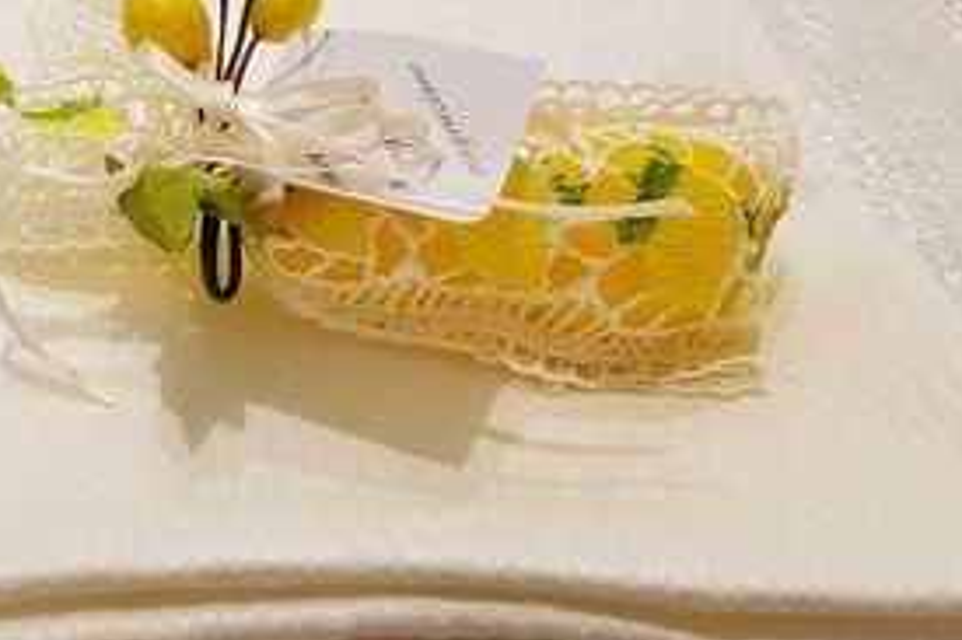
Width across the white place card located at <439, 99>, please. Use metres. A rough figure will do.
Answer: 0.04 m
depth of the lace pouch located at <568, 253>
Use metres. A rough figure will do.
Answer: 0.43 m
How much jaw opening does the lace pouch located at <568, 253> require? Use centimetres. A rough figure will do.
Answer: 6 cm
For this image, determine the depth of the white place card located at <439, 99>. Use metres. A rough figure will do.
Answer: 0.45 m
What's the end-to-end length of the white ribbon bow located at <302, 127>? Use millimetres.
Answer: 61 mm
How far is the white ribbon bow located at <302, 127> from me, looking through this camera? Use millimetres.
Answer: 433 mm
